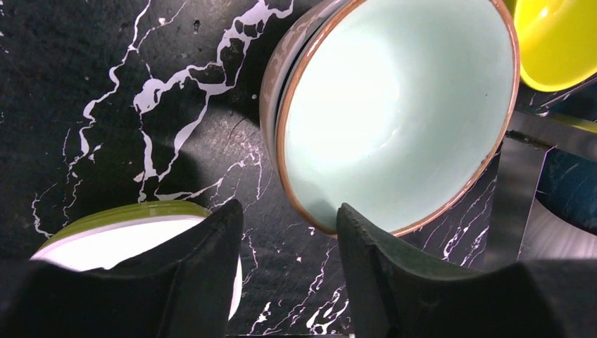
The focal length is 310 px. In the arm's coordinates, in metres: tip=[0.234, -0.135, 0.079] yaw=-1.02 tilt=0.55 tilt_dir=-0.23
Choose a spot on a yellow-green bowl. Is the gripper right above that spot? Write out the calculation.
Yellow-green bowl: pixel (554, 22)
Where the gripper would land: (250, 155)
Gap right in the picture ≈ 0.184 m
Gap up in the picture ≈ 0.080 m
Picture right, in the arm's axes = (cos(yaw), sin(yaw)) = (cos(-1.02), sin(-1.02)) = (0.523, -0.852)
Picture up, in the arm's axes = (-sin(yaw), cos(yaw)) = (0.852, 0.523)
Move = gap right × picture right + gap up × picture up = 0.184 × (0.523, -0.852) + 0.080 × (0.852, 0.523) = (0.164, -0.115) m
Goal = tip + move = (0.234, -0.135) + (0.164, -0.115) = (0.398, -0.250) m
Distance to move = √(0.164² + (-0.115)²) = 0.200 m
Lined up (within 0.02 m)? 0.200 ≥ 0.02, so no
